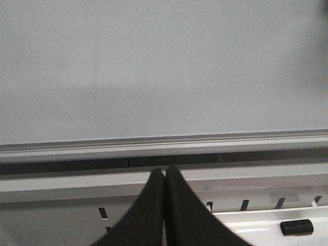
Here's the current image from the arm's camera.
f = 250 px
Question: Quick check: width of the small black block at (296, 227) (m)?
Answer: 0.016

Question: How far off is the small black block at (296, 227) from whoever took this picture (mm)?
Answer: 260

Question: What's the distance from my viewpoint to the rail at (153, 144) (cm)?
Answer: 23.4

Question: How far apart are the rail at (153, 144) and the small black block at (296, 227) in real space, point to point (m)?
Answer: 0.171

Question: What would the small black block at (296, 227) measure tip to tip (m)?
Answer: 0.033

